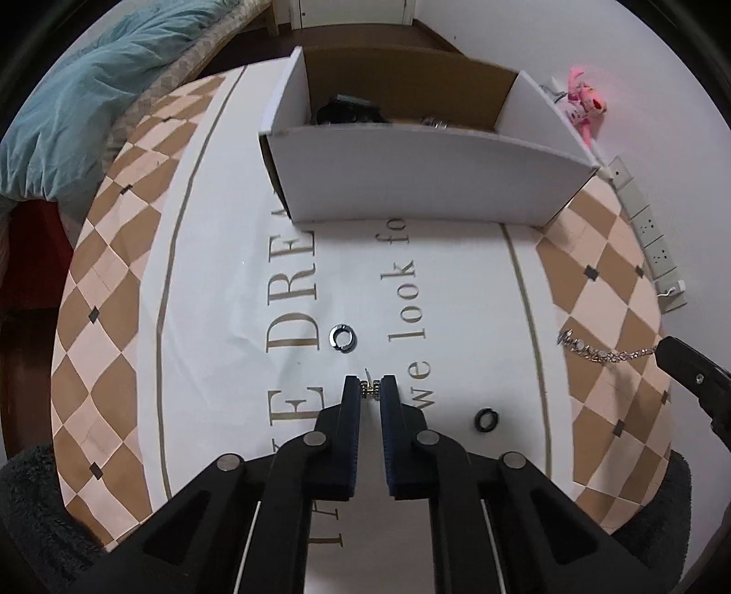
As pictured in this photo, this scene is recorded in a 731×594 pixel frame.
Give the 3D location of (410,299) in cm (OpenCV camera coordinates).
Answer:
(2.3, -0.6, 15.1)

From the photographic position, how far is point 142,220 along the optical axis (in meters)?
0.16

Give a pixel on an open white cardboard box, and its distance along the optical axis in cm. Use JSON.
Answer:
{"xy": [425, 183], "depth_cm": 13.4}

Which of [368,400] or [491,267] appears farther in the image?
[491,267]

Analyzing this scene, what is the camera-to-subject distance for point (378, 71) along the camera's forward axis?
15.6cm

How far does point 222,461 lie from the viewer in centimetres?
6.5

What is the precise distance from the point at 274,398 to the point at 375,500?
0.242ft

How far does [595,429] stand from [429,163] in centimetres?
19.5

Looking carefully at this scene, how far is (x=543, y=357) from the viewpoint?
14.4 cm

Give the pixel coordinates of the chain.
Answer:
(607, 358)

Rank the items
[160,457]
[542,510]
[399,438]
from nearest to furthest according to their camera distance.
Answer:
[542,510], [399,438], [160,457]

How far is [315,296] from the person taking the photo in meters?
0.15

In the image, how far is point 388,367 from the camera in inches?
5.48

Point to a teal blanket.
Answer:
(92,96)

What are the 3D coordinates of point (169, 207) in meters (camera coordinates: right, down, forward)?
(-0.152, -0.079, 0.165)

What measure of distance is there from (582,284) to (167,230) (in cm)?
30.4

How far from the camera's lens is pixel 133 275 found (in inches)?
5.80

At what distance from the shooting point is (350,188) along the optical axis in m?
0.14

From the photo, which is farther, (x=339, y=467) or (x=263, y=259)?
(x=263, y=259)

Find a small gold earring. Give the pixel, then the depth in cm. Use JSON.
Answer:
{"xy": [368, 389], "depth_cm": 13.5}

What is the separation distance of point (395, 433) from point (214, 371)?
104mm
